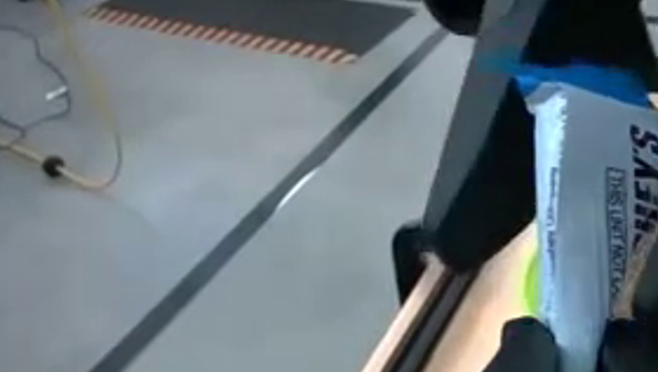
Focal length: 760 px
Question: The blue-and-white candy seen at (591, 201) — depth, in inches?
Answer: 3.9 inches

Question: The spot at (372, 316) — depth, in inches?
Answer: 70.6 inches

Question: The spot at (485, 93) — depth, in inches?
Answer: 4.6 inches

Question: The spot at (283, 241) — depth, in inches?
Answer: 82.9 inches

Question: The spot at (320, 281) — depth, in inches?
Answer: 76.5 inches

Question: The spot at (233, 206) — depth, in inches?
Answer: 90.3 inches

